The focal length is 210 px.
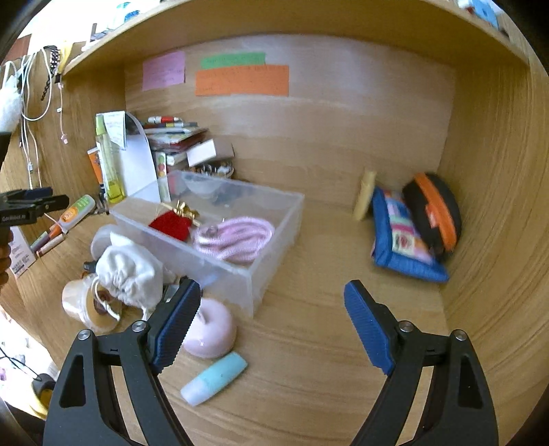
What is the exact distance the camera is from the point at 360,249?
1.064ft

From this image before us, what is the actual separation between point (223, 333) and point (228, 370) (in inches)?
1.46

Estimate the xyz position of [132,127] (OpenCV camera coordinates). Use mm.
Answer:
(-270, -197, 315)

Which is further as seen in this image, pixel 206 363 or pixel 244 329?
pixel 244 329

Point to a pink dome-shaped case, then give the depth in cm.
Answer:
(211, 329), 17.2 cm

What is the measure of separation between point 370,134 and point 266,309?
0.344 meters

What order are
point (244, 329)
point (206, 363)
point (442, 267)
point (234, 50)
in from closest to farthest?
point (206, 363) < point (244, 329) < point (442, 267) < point (234, 50)

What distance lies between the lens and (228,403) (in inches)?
5.63

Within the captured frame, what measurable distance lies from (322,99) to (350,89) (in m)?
0.057

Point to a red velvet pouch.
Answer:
(171, 223)

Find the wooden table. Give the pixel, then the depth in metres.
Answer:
(326,329), 0.214 metres

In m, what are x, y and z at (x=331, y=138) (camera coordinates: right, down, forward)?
(0.115, -0.169, 0.364)

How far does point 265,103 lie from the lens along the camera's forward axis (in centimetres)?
36.1

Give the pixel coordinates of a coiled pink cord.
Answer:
(237, 237)

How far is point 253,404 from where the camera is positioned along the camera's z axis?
0.476 ft

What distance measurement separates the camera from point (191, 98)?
390 millimetres

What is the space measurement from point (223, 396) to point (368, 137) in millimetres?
439

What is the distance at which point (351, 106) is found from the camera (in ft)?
1.040

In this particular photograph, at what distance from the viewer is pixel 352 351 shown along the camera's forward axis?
19.0 cm

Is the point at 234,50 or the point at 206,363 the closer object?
the point at 206,363

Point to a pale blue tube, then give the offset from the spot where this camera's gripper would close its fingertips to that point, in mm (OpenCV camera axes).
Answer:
[214, 377], offset (-52, 99, 24)

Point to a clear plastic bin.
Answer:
(271,220)

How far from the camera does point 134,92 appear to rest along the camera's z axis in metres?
0.401
